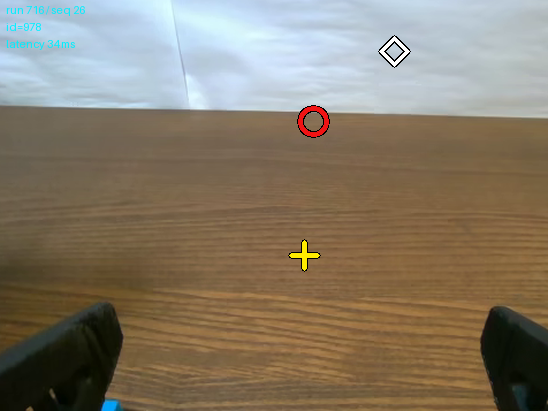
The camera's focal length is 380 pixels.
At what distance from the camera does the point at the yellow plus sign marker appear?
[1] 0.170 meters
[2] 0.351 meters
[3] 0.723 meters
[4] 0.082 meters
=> [2]
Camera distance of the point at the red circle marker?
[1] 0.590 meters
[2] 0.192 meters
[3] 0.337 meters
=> [1]
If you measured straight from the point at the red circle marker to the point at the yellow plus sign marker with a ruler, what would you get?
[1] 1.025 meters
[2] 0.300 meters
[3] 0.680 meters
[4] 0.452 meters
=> [2]
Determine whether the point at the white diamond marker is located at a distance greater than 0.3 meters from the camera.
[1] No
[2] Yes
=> [2]
